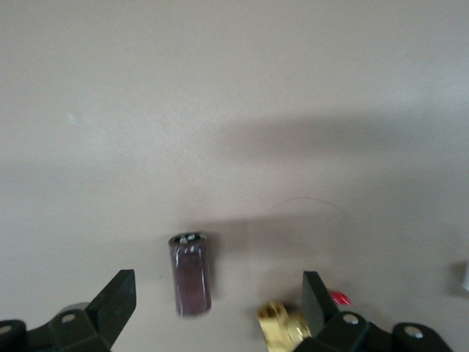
1. Before grasping the capacitor at (190, 274), should you move the gripper right? Return a boolean.
false
2. How far must the end effector move forward until its tips are level with the capacitor at (190, 274) in centimeters?
approximately 5.5 centimeters
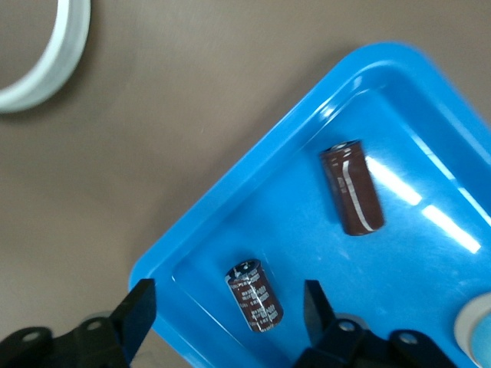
3. Before grasping the tray at (414, 253), should you move the gripper right? Return a boolean.
true
4. How far must the end effector move forward until its tips are level with the tray at (414, 253) in centimeters?
approximately 6.4 centimeters
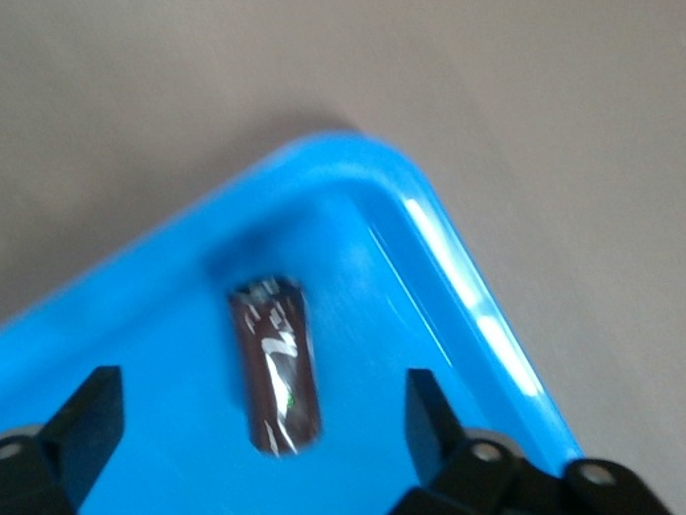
5. How far must the end effector move forward until its tips are level with the capacitor at (276, 364) in centimeters?
approximately 2.4 centimeters
